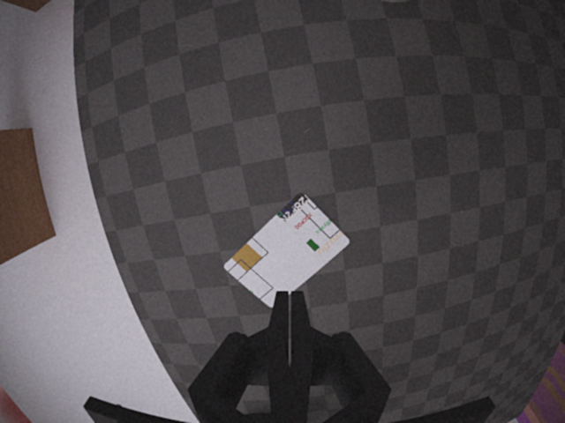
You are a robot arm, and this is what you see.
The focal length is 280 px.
- range the point at (461,238) to the card near (287,250) (centimeters): 14.7
- distance camera to the card near (287,250) (centimeters): 20.5
- camera proximity the point at (154,147) vs the point at (132,292): point at (154,147)
- lens-to-point at (28,283) distance (centimeters): 112.8
- camera depth of the point at (461,238) (centimeters): 19.7
